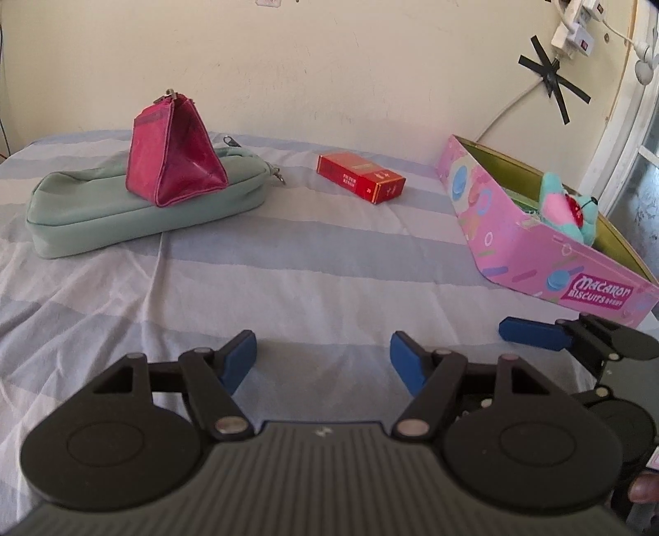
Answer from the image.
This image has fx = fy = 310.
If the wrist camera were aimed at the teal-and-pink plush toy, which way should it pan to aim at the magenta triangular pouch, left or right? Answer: left
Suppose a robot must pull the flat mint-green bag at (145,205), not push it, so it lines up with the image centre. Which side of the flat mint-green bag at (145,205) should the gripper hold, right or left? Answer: right
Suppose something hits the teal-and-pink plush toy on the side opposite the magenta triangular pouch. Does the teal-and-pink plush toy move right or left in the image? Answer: left
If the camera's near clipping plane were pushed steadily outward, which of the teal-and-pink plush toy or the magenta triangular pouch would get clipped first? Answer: the magenta triangular pouch
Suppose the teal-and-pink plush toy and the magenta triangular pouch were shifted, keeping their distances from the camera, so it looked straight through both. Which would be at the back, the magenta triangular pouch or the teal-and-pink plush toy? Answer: the teal-and-pink plush toy
